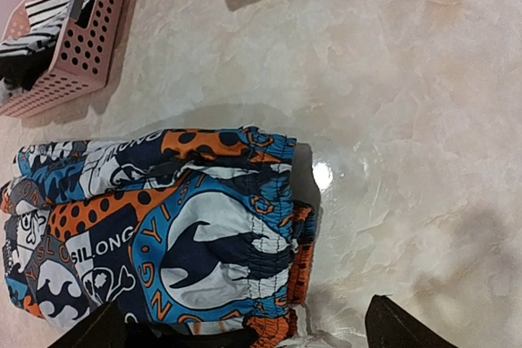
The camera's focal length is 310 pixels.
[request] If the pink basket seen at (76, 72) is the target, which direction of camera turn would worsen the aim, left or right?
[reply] Right
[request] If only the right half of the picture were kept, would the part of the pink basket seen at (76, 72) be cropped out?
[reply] Yes
